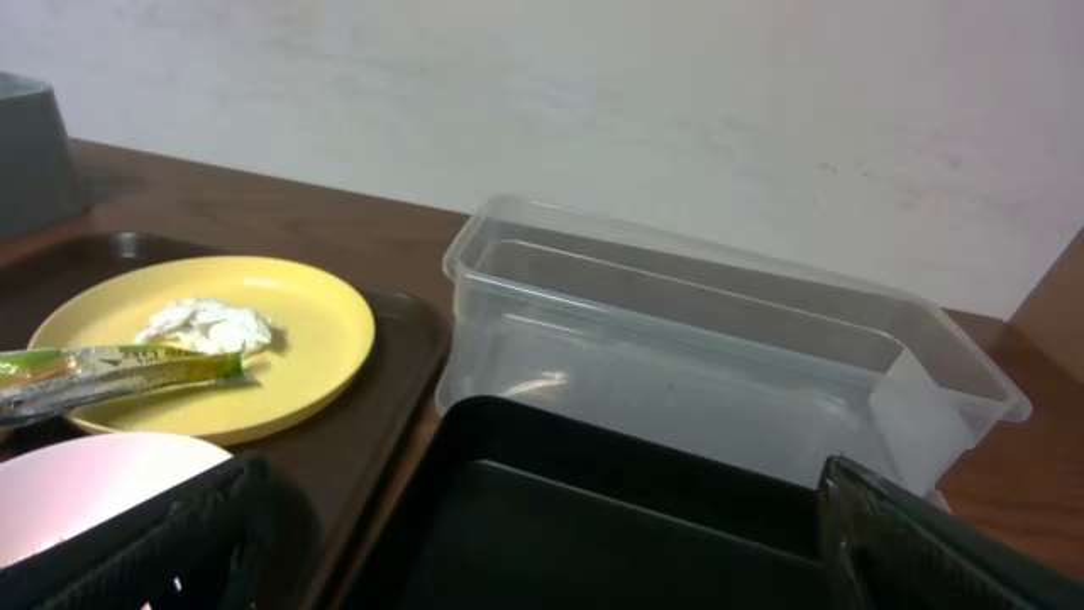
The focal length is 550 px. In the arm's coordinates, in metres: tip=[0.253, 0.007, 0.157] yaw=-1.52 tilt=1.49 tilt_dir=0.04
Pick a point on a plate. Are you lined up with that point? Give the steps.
Plate: pixel (288, 331)
Spot straight below the gripper: below the picture
Offset right in the picture ≈ -0.152 m
Offset up in the picture ≈ 0.252 m
Picture right, in the arm's axes = (cos(yaw), sin(yaw)) = (cos(-1.52), sin(-1.52)) = (0.051, -0.999)
Picture up, in the arm's axes = (-sin(yaw), cos(yaw)) = (0.999, 0.051)
Move = offset right × picture right + offset up × picture up = -0.152 × (0.051, -0.999) + 0.252 × (0.999, 0.051) = (0.244, 0.165) m
Target = tip + move = (0.253, 0.007) + (0.244, 0.165) = (0.497, 0.172) m
Length of the move = √(0.244² + 0.165²) = 0.295 m
Lined up (within 0.02 m)? 0.295 ≥ 0.02, so no
